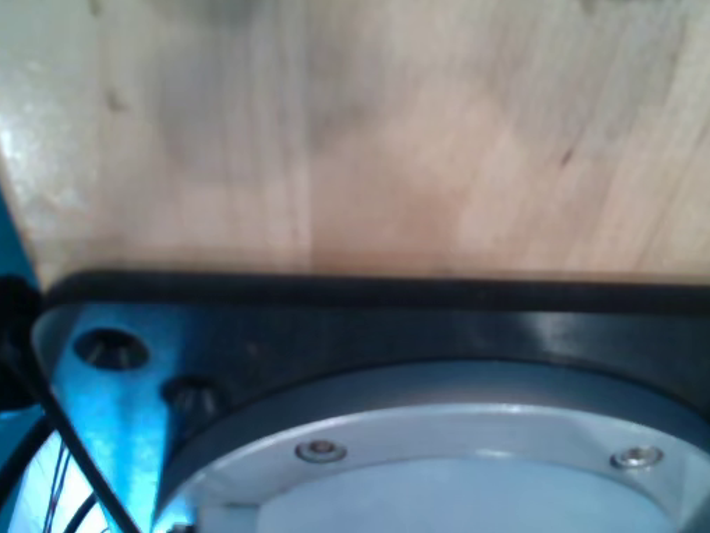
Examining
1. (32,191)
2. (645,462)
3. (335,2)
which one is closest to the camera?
(335,2)

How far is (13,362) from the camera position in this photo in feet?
0.48

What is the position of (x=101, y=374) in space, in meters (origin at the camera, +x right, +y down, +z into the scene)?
(-0.043, 0.018, 0.145)

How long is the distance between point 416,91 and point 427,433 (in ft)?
0.19

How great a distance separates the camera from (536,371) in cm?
13.5

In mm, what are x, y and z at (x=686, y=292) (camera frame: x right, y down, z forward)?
(53, 4, 136)

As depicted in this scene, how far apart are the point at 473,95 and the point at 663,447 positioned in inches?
2.84

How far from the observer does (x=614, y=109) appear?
0.11 m

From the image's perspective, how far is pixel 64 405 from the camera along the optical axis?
15.2 centimetres

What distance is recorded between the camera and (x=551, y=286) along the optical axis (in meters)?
0.14

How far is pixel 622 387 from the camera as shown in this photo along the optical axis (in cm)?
13.9

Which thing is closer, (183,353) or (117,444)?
(183,353)

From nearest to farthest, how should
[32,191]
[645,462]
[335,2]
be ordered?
[335,2]
[32,191]
[645,462]

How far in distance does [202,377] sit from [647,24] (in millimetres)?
89

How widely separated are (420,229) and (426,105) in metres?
0.02

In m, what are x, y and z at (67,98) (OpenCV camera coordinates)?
(-0.036, -0.021, 0.109)

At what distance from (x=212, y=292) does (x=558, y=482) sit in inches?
2.56

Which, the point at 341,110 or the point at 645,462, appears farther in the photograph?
the point at 645,462

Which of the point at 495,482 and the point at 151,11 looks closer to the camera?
the point at 151,11

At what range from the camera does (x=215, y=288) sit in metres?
0.13

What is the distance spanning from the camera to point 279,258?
0.13m

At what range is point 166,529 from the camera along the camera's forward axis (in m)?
0.16

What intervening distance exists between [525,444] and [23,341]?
87 millimetres
